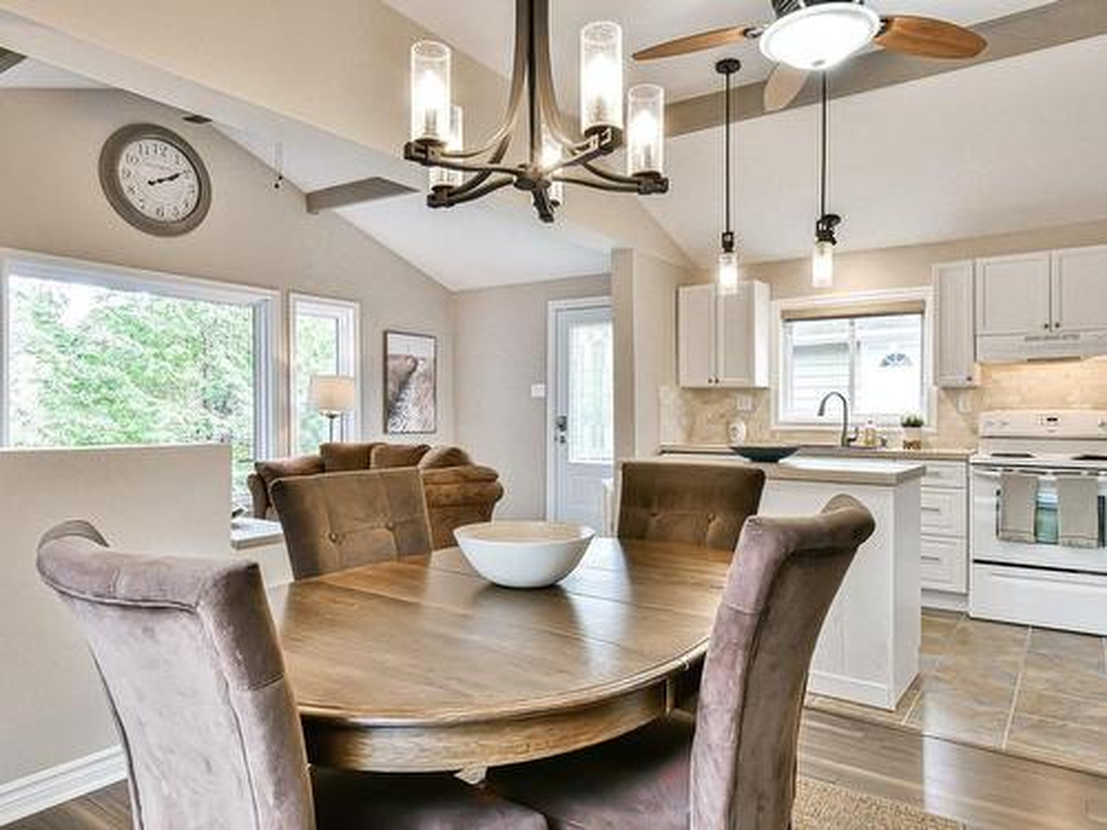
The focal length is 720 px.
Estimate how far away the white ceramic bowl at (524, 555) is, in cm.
167.7
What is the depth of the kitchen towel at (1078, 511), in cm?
379.7
